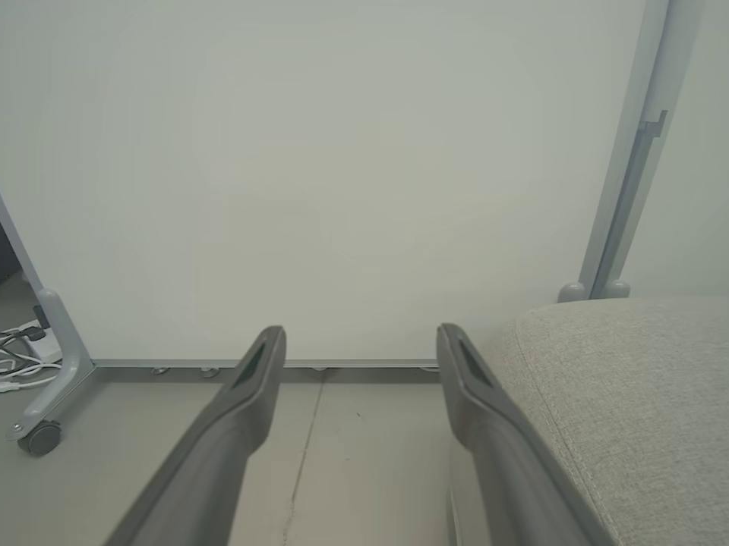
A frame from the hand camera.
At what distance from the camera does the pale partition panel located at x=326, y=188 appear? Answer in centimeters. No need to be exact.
Looks like 58 cm.
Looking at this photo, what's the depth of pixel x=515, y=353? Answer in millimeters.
That's 333 mm.
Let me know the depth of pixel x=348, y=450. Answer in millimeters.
619 mm, roughly.
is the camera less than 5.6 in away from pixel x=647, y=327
Nope.
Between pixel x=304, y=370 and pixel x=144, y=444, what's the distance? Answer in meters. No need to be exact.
Around 0.33 m.
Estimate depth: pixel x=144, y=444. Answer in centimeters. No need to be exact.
Estimated at 64 cm.
